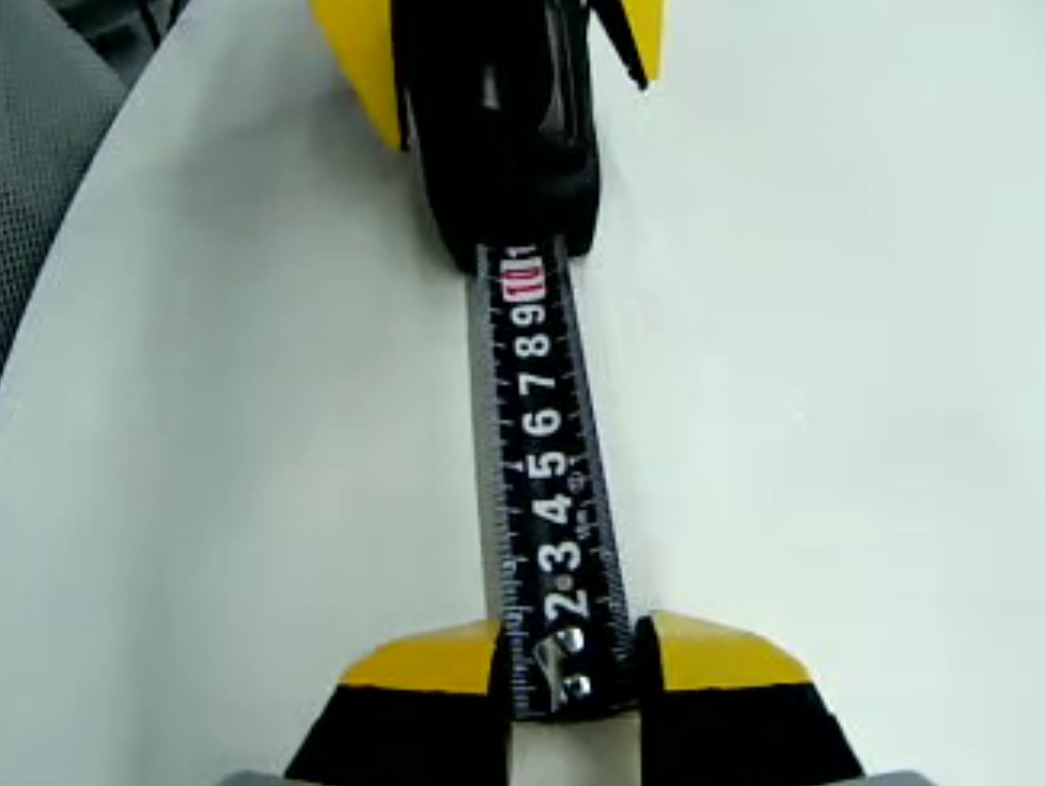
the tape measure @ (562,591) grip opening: 1.0 inches
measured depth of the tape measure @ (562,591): 4.7 inches
